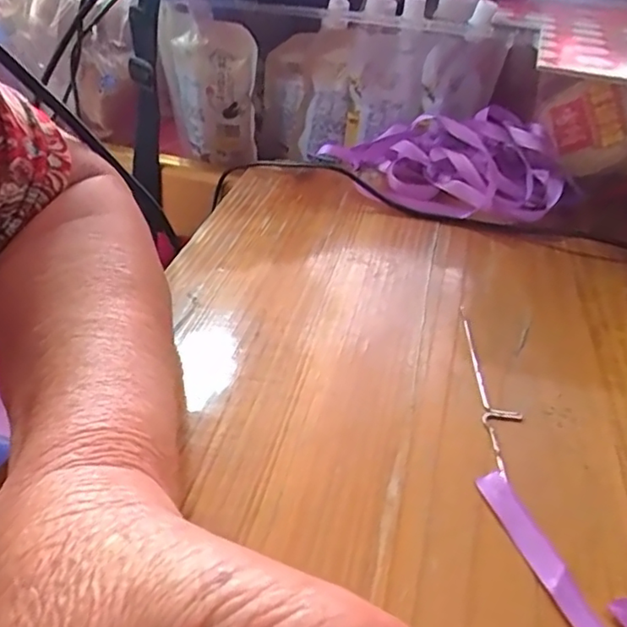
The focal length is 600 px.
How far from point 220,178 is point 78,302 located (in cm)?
31.2

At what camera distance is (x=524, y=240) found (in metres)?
0.367

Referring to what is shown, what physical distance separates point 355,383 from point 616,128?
31.7 cm

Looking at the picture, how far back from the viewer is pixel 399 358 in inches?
10.66

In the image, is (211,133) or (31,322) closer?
(31,322)

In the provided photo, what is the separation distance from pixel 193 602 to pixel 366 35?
47.2 centimetres

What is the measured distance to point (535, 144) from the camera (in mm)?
420

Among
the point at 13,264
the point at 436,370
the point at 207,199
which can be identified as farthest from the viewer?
the point at 207,199

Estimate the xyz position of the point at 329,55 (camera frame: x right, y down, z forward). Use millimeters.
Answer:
(13, -206, 475)

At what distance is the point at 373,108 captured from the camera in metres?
0.473

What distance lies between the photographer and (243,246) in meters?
0.353

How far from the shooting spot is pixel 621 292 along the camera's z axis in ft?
1.071

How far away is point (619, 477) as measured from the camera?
0.226 meters

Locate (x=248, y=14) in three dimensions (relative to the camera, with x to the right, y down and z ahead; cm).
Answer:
(-5.1, -23.3, 46.5)

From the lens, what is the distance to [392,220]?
38.1 cm

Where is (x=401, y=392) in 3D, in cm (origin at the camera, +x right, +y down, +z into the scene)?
(3.8, 3.4, 25.4)

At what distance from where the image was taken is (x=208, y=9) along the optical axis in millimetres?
460

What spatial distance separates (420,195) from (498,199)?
0.052m

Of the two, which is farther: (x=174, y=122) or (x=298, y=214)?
(x=174, y=122)

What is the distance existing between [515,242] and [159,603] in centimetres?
33.1

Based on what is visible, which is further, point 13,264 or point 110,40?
point 110,40

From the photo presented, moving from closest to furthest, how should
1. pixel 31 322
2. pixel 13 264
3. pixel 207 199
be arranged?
pixel 31 322
pixel 13 264
pixel 207 199

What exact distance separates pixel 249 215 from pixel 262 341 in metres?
0.133
